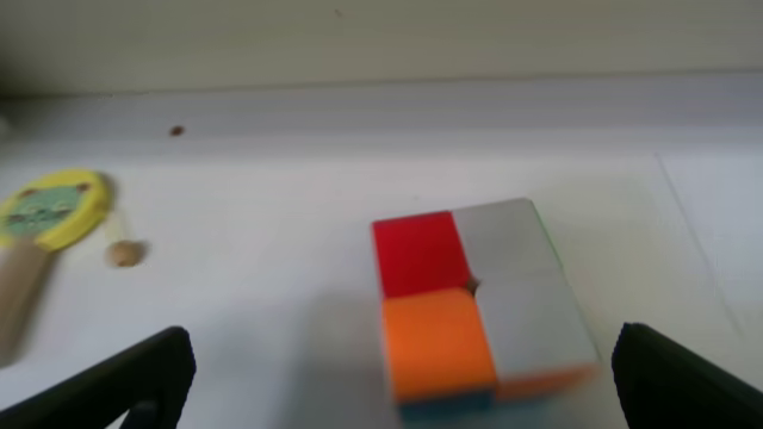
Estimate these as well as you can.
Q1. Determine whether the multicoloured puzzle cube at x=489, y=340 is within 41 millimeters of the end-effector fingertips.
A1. Yes

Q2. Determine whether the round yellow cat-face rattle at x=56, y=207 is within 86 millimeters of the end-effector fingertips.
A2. No

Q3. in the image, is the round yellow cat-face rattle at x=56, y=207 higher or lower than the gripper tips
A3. Higher

